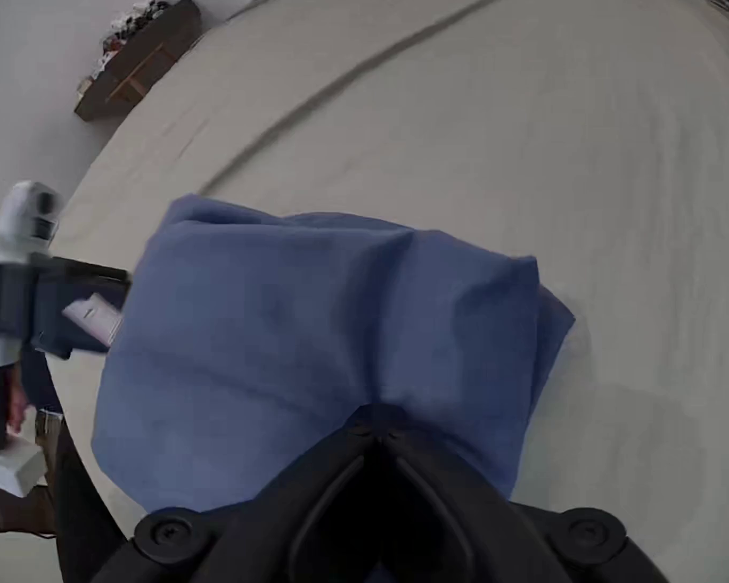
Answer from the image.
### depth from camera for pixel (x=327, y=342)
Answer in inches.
Approx. 5.0 in

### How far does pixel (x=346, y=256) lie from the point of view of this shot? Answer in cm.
Approx. 12.8 cm

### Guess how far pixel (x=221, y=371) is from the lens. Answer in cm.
Approx. 13.9 cm

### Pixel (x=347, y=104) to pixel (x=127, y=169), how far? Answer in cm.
Approx. 46.9 cm

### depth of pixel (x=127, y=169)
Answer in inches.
Approx. 16.5 in

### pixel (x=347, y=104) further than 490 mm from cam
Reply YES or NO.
NO

